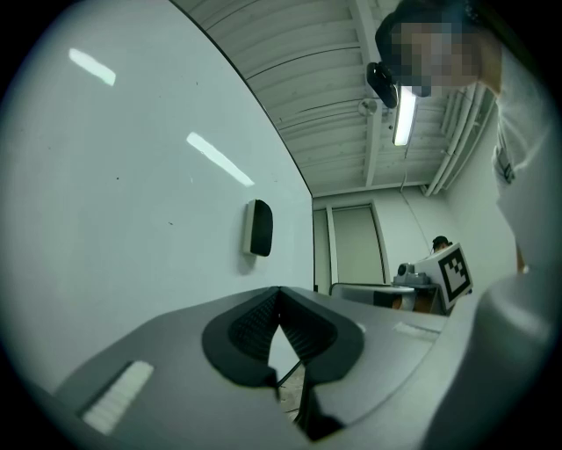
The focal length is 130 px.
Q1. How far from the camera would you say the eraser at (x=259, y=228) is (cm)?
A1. The eraser at (x=259, y=228) is at a depth of 25.1 centimeters.

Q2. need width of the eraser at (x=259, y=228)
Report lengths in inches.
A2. The eraser at (x=259, y=228) is approximately 2.5 inches in width.

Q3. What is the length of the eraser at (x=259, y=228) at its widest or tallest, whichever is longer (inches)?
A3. The overall length of the eraser at (x=259, y=228) works out to 4.3 inches.

